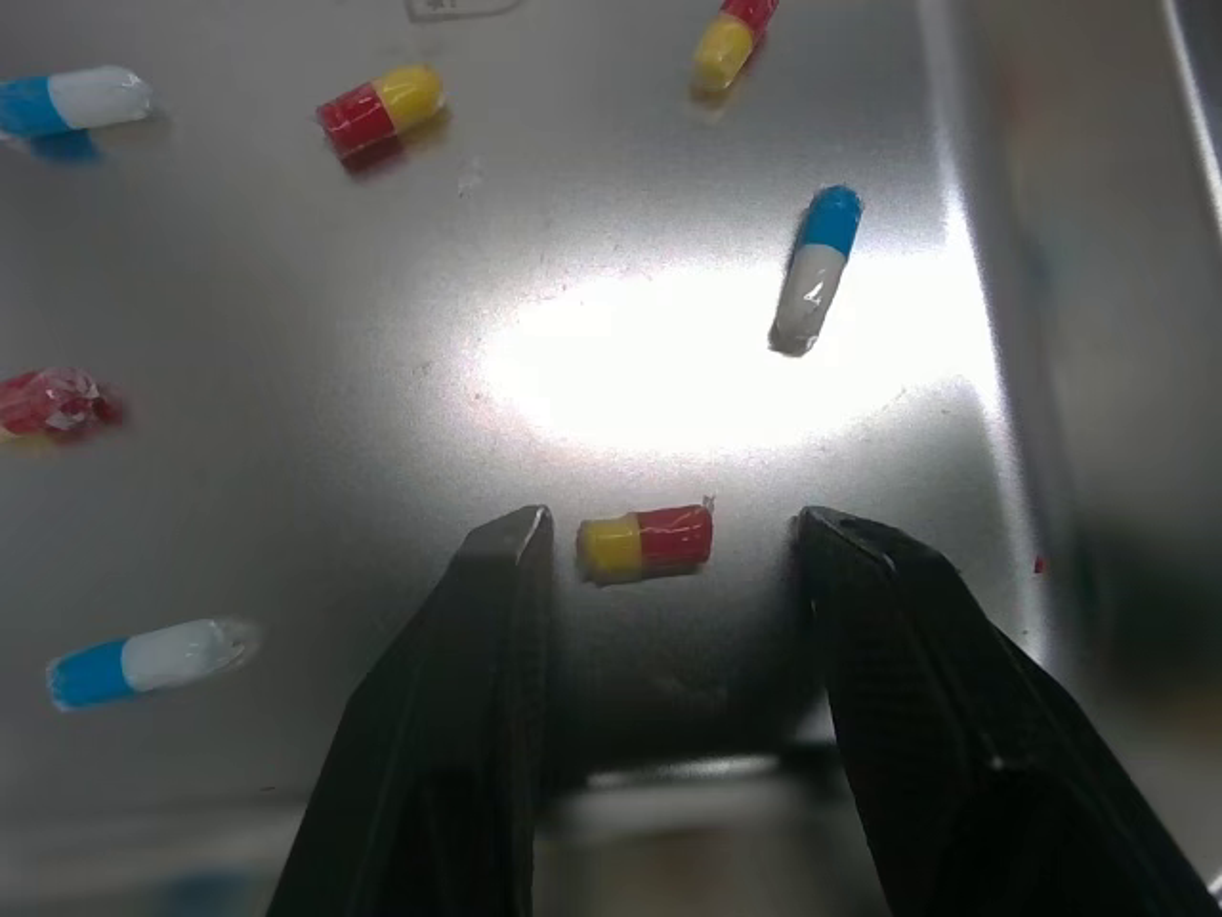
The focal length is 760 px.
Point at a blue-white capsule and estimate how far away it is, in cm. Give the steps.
Position in the image: (829, 230)
Endpoints: (787, 351), (845, 185)
Span in the image = sqrt((845 - 787)^2 + (351 - 185)^2) = 176 px
True span ≈ 2.4 cm
Distance from the camera = focal length * true span / span in the image = 760 * 2.4 / 176 = 10.4 cm
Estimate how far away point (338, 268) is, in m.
0.111
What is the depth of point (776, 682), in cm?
10.0
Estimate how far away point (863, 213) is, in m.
0.112
